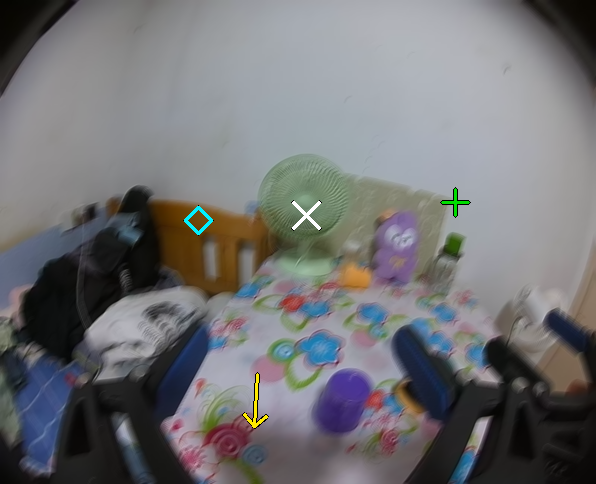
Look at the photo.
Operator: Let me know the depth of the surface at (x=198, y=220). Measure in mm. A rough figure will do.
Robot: 797 mm
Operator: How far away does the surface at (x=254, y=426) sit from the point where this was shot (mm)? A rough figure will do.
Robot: 238 mm
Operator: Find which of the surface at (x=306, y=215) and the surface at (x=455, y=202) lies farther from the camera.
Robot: the surface at (x=455, y=202)
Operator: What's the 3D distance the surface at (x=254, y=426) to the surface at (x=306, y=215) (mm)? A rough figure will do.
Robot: 444 mm
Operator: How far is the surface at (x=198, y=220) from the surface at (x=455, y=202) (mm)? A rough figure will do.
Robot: 916 mm
